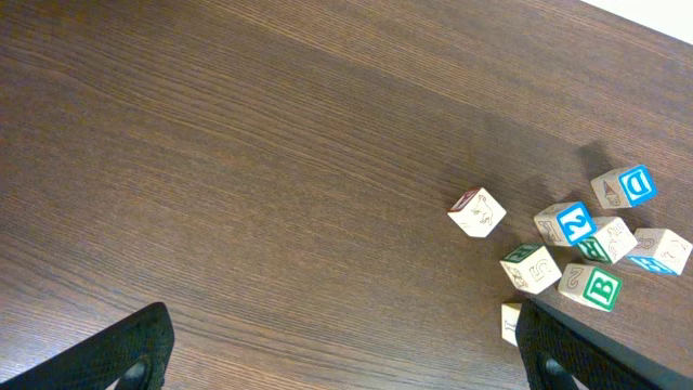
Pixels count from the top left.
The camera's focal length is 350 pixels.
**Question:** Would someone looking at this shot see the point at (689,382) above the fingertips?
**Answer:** No.

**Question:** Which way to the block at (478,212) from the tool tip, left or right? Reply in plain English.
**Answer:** The side of the gripper that the block at (478,212) is on is the right.

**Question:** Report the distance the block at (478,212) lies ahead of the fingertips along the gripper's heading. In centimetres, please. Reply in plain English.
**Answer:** The block at (478,212) lies ahead of the gripper tips, along the gripper axis, by 18.7 cm.

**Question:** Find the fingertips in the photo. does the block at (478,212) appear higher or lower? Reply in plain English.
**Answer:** In the photo, the block at (478,212) appears higher than the fingertips.

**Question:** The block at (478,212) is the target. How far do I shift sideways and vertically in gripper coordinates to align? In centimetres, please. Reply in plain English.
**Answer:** To center the block at (478,212) on the tool axis, the gripper moves 10.9 cm right and 6.9 cm down.

